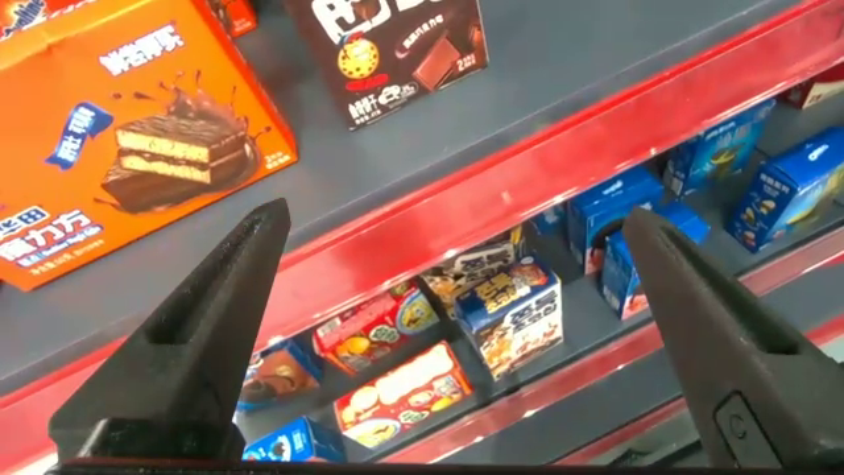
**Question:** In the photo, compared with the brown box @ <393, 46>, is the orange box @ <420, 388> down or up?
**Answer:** down

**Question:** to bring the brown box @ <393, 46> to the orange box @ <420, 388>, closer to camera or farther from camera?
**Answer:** farther

